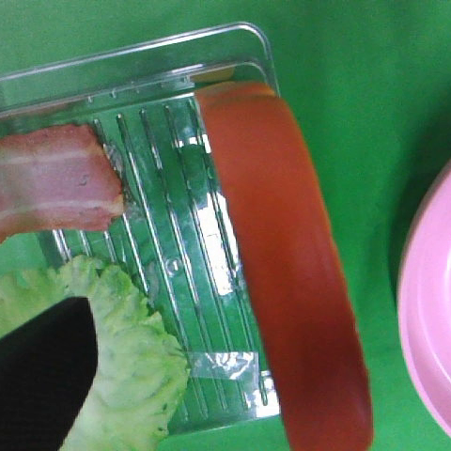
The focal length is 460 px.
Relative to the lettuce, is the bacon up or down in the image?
Up.
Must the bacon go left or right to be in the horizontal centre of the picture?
Right.
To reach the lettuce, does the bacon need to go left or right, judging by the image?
Right.
